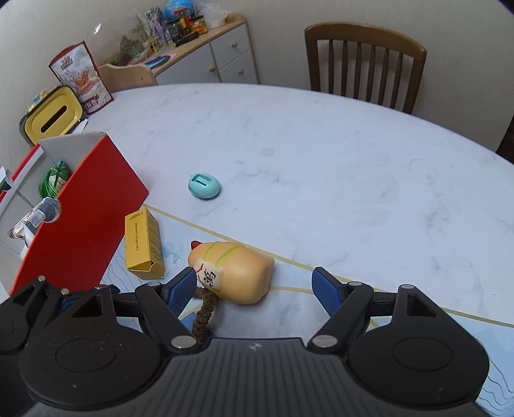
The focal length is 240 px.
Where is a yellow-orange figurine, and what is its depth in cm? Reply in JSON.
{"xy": [234, 276], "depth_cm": 17.8}
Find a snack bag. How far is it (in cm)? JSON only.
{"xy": [80, 80], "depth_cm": 46.8}
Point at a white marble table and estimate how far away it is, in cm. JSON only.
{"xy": [321, 160], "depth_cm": 28.8}
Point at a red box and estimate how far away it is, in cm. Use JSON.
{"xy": [87, 218], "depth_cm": 21.9}
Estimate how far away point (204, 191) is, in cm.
27.3
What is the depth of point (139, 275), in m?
0.226
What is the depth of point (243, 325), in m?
0.198
